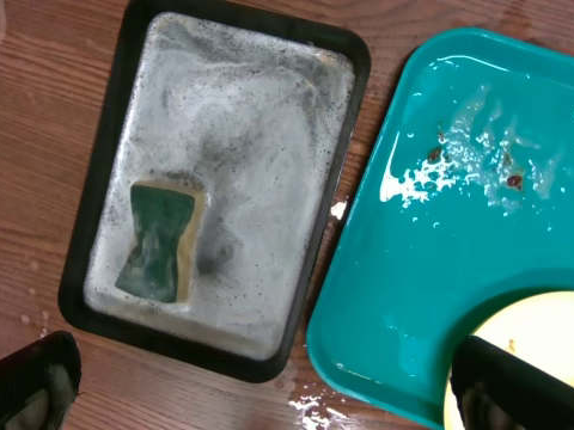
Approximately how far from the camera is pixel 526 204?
314 mm

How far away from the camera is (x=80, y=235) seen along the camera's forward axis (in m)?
0.305

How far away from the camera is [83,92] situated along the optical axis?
32.2cm

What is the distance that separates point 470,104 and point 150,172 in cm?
26.1

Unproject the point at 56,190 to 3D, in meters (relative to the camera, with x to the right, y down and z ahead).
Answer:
(-0.200, -0.021, 0.326)

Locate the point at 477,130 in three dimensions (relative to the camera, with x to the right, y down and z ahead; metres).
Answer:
(0.149, -0.066, 0.312)

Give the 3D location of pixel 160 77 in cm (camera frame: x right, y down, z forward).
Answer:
(-10.3, -11.2, 31.0)

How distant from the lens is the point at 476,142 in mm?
312

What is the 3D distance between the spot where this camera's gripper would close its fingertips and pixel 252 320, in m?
0.228

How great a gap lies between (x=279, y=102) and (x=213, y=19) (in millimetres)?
83

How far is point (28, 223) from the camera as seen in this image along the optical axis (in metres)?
0.328

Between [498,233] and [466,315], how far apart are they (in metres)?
0.070

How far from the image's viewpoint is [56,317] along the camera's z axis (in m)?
0.330

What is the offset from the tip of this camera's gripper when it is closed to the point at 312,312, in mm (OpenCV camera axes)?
(26, 43, 214)

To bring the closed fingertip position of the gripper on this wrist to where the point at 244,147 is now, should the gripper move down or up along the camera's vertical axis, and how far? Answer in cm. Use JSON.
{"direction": "up", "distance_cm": 8.8}

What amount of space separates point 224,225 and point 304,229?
65mm

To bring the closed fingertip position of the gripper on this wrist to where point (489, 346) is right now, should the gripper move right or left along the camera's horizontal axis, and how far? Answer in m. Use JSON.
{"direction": "right", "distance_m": 0.050}

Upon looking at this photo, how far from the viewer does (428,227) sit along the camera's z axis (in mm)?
316

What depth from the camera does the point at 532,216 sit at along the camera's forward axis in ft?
1.030

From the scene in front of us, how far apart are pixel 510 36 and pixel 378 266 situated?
8.18 inches

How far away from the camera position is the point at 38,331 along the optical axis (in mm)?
332

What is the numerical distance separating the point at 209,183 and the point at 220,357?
0.467ft
